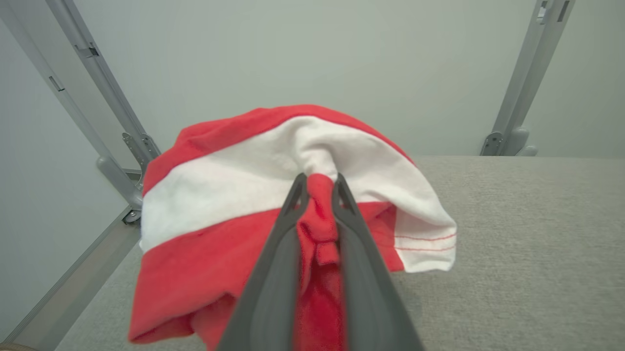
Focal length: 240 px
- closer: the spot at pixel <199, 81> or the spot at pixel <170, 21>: the spot at pixel <170, 21>
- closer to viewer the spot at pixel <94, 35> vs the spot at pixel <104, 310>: the spot at pixel <104, 310>
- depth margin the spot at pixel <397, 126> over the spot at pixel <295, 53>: 2.9 in
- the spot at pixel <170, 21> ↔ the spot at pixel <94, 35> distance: 7.1 in
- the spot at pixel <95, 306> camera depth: 7.0 in
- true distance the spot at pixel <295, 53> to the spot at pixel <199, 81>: 8.6 in
